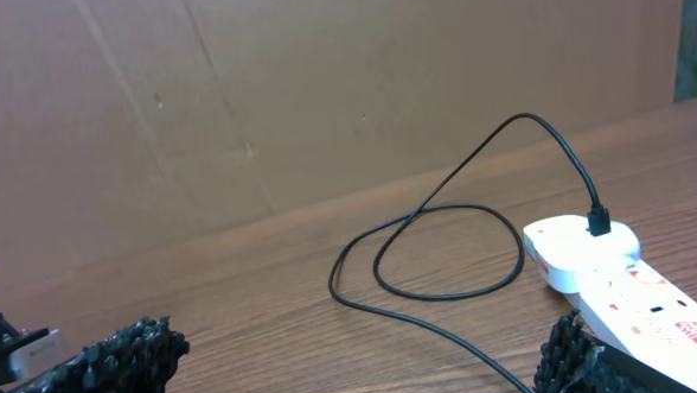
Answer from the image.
(1) Give the sideways direction in the photo in which the white adapter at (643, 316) must be moved to align with the gripper.
Solution: Left.
(2) If the gripper's fingertips can travel only 18cm, is the connector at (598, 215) out of reach?
Solution: Yes.
(3) Toward the white adapter in the image: is the connector moved up or down?
Solution: Down.
